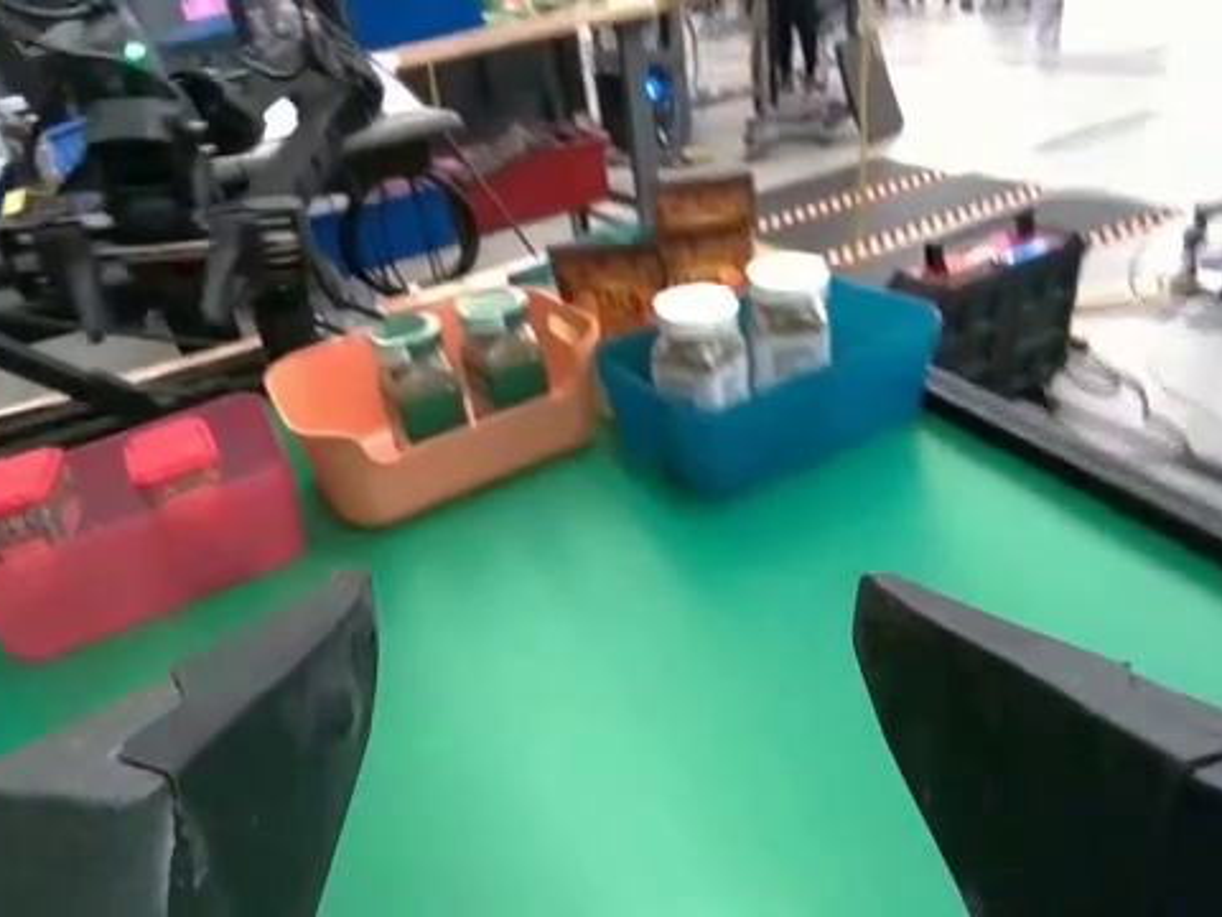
90 millimetres wide hole, the green-lidded jar located at (418, 373) pass or not
Return a boolean.

True

Looking at this picture, how long is the green-lidded jar located at (418, 373), in mm?

Around 75 millimetres.

From where this photo was taken, how far away is the orange tray located at (385, 482), in mm?

Around 489 millimetres.

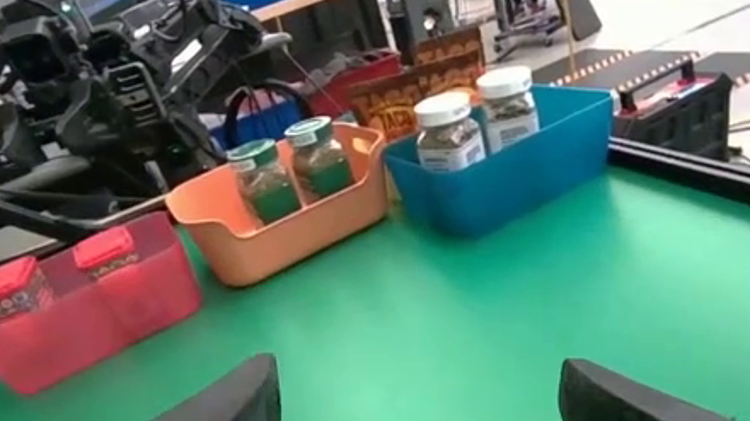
From where this photo was taken, how far away is the orange tray located at (249, 249), in mm?

Around 483 millimetres.

